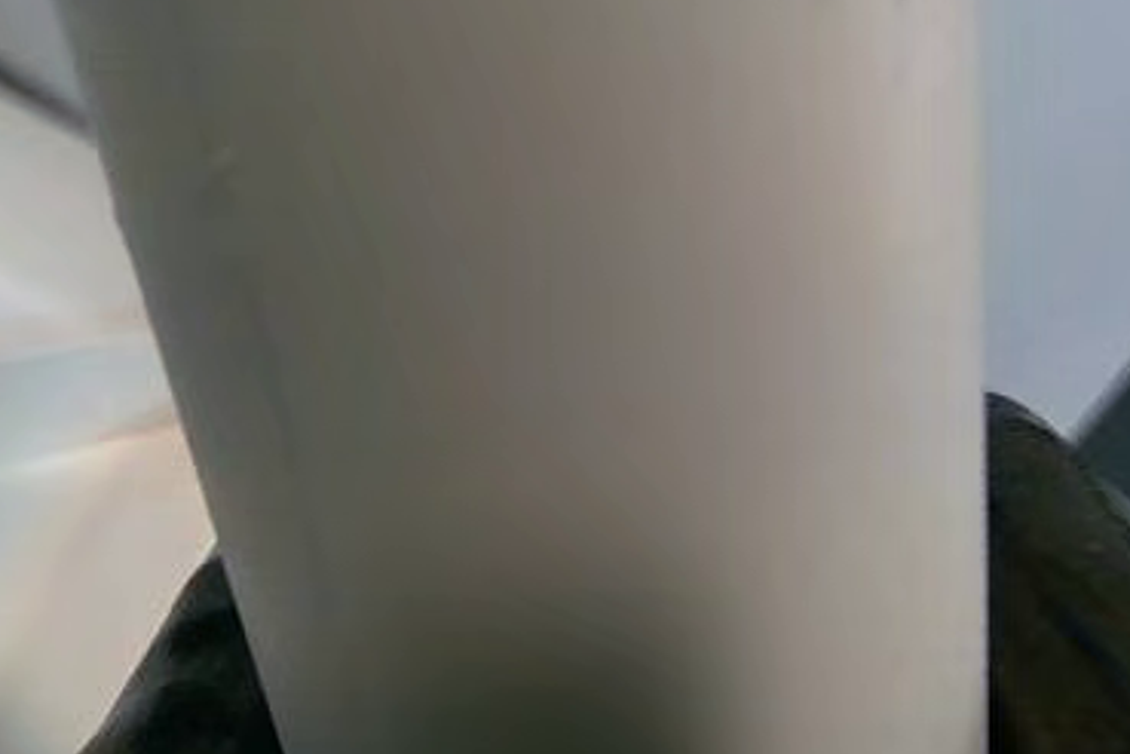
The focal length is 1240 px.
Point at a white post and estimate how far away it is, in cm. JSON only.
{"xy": [479, 390], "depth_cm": 5.2}
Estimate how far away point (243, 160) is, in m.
0.053
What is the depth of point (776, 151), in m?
0.052
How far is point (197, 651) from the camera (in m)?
0.066
